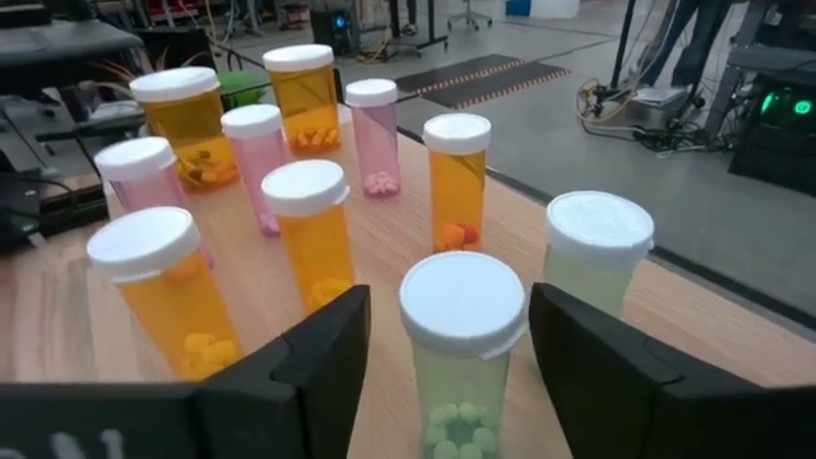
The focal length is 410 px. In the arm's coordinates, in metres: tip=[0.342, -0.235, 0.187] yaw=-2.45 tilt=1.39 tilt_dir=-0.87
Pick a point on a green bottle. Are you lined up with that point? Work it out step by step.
Green bottle: at (462, 351)
Spot straight below the gripper: (453, 301)
Gap right in the image ≈ 0.000 m
Gap up in the image ≈ -0.027 m
Image right, in the arm's axes = (cos(yaw), sin(yaw)) = (cos(-2.45), sin(-2.45)) = (-0.770, -0.638)
Image up, in the arm's axes = (-sin(yaw), cos(yaw)) = (0.638, -0.770)
Move = gap right × image right + gap up × image up = 0.000 × (-0.770, -0.638) + (-0.027) × (0.638, -0.770) = (-0.017, 0.021) m
New position = tip + move = (0.342, -0.235) + (-0.017, 0.021) = (0.325, -0.214) m
Distance to move = √((-0.017)² + 0.021²) = 0.027 m
Lined up (within 0.02 m)? 0.027 ≥ 0.02, so no
